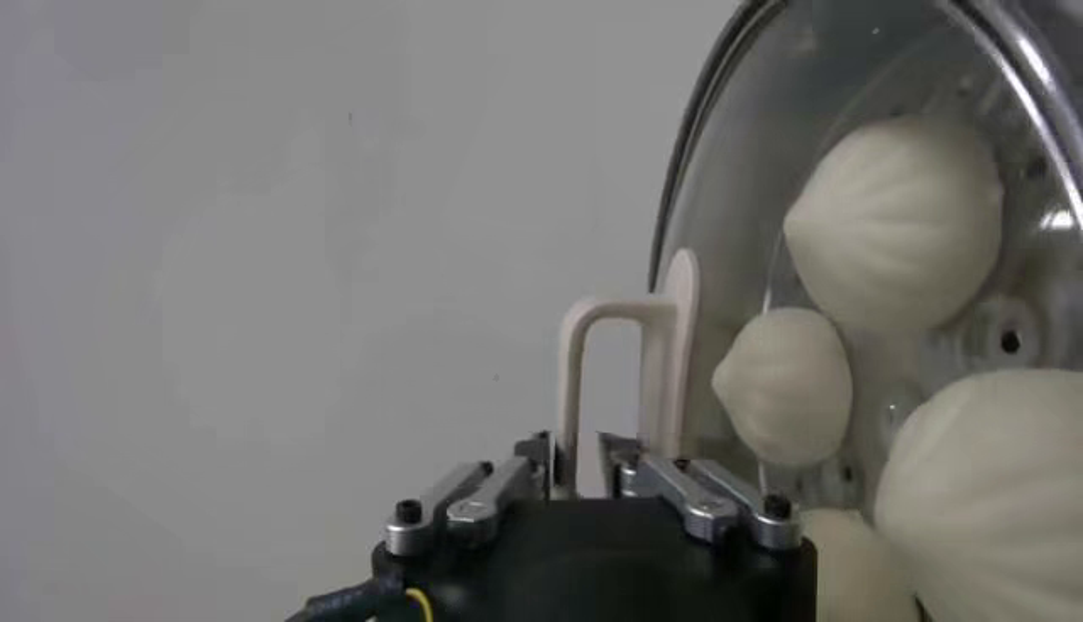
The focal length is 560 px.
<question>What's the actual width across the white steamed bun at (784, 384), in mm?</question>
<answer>57 mm</answer>
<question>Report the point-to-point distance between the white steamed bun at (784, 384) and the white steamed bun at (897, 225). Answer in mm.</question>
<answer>90 mm</answer>
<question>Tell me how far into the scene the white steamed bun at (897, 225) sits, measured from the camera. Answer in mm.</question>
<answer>178 mm</answer>
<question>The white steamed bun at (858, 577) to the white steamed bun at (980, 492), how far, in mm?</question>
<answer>93 mm</answer>
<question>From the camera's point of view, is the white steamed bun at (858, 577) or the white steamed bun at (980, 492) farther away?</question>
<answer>The white steamed bun at (858, 577)</answer>
